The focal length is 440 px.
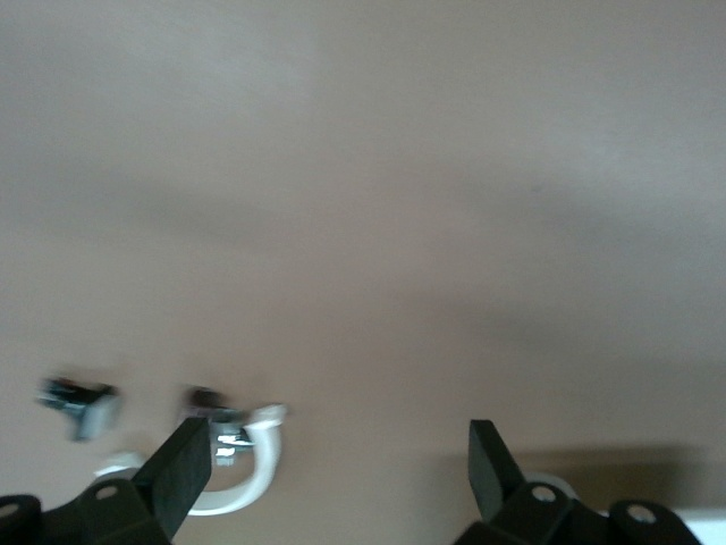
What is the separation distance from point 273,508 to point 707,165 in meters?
0.522

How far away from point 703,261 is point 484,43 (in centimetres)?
26.0

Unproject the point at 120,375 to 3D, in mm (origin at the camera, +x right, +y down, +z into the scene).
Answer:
(-241, 96, 428)

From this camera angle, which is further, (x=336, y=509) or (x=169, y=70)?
(x=336, y=509)

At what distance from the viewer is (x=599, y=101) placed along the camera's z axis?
13.04 inches

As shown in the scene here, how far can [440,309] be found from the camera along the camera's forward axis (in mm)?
394

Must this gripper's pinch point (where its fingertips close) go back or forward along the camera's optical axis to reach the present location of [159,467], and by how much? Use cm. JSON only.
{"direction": "back", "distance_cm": 4.8}

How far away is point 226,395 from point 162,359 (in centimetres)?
7.0

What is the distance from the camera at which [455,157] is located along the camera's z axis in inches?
13.73

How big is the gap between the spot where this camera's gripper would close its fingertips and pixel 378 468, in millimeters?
323

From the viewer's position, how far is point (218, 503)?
1.501 ft

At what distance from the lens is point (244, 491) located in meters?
0.450

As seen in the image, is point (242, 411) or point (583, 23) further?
point (242, 411)

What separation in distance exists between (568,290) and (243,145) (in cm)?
30.1

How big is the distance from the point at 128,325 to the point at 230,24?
27.6 cm

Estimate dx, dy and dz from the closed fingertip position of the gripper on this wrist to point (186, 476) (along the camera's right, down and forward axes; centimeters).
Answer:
(-4.4, -0.3, -3.3)

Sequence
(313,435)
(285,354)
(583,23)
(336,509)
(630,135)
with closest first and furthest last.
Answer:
(583,23) < (630,135) < (285,354) < (313,435) < (336,509)

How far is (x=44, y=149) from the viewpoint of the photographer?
35.7cm

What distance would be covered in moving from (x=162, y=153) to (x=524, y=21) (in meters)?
0.295

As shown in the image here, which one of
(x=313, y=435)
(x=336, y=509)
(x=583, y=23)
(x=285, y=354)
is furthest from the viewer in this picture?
(x=336, y=509)

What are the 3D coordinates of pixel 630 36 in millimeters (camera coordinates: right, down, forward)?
(191, -175, 316)

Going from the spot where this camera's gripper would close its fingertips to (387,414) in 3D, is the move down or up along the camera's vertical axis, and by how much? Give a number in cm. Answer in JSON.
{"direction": "down", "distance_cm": 7.3}

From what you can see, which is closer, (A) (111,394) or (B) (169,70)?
(B) (169,70)

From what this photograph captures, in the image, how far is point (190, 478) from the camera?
0.134 m

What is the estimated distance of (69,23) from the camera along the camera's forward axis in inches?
12.82

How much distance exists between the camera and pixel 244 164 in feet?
1.168

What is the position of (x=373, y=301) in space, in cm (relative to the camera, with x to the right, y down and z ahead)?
(0.6, 2.1, 39.3)
